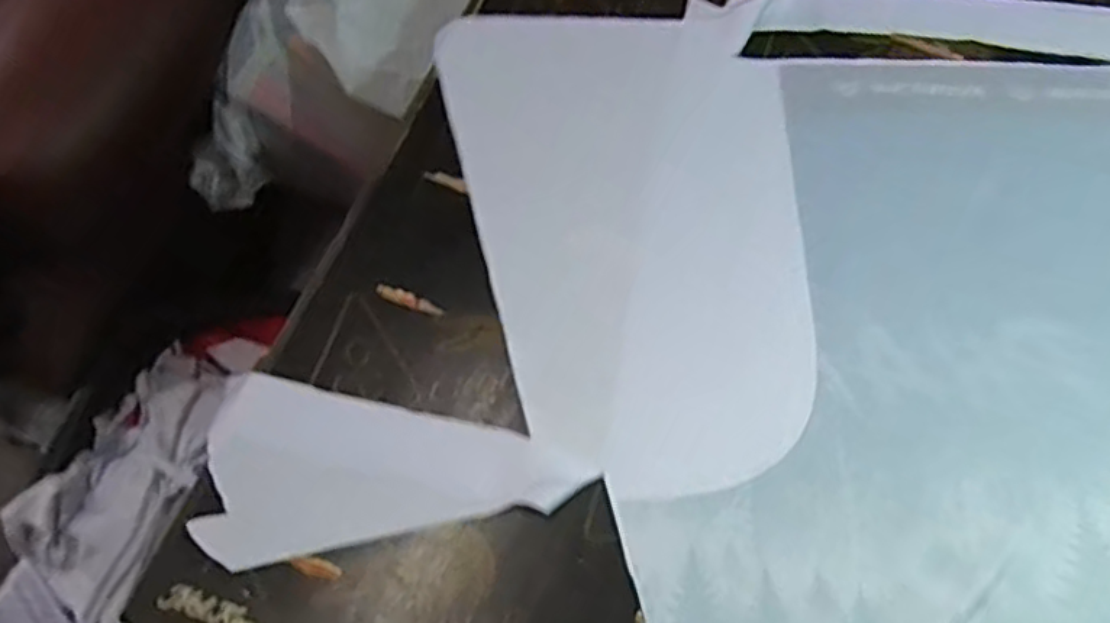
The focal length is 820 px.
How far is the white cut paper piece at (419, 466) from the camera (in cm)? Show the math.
Edge pixels: (229, 390), (599, 476)
True size: about 23.4 cm
Apparent size = sqrt((599 - 229)^2 + (476 - 390)^2) = 380 px
Depth = focal length * true size / apparent size = 820 * 23.4 / 380 = 50.5 cm
